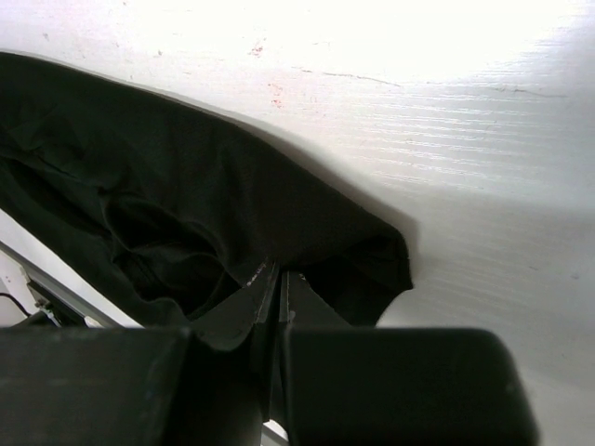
The z-distance from the camera to the surface at [557, 269] is 12 centimetres.
The surface at [277, 101] is at a depth of 16 centimetres.
Of the surface at [412, 220] and the surface at [155, 265], the one farther from the camera is the surface at [155, 265].
The estimated depth of the surface at [128, 159] from the camera is 22 centimetres.
The depth of the surface at [225, 272] is 21 centimetres.
The camera sees the surface at [170, 308] at a depth of 26 centimetres.
